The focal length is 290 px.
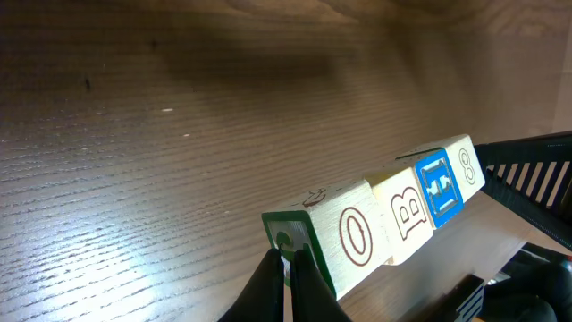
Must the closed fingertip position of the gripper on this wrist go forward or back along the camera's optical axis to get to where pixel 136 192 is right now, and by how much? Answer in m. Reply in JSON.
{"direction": "forward", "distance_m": 0.066}

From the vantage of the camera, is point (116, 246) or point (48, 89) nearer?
point (48, 89)

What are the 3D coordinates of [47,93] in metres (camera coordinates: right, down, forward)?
(-0.110, -0.031, 0.132)

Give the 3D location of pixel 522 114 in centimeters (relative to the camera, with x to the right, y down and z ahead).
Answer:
(43.5, -8.7, 53.2)

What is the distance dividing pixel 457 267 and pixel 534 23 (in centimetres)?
43.4

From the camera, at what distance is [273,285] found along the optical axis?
69mm

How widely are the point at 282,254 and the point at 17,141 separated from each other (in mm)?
129

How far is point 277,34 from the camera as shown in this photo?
0.20 metres

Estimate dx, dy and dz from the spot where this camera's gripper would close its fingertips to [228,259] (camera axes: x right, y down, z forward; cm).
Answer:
(-4.1, 3.5, 11.0)

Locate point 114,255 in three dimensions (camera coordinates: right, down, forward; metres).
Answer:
(-0.096, 0.052, 0.160)

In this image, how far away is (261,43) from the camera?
19.3cm

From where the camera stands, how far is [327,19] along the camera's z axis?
0.22 m

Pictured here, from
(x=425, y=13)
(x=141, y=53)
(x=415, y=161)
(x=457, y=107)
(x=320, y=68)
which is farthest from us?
(x=457, y=107)

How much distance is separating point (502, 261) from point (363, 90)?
600 millimetres

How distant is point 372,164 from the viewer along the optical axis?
11.24 inches

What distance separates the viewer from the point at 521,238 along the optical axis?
679mm

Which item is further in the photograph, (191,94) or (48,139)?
(191,94)

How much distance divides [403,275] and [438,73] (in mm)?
247

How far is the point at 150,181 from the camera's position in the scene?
165mm

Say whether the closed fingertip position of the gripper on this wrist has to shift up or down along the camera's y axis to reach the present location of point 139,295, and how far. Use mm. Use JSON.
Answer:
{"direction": "down", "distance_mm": 46}

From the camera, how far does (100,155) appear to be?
0.487ft

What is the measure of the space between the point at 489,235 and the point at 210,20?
0.60 meters

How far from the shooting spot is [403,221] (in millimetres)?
109

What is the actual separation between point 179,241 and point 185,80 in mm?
99

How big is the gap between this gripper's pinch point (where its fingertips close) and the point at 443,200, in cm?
7.7

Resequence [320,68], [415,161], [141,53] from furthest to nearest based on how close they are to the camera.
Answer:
[320,68], [141,53], [415,161]

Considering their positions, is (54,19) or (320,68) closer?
(54,19)
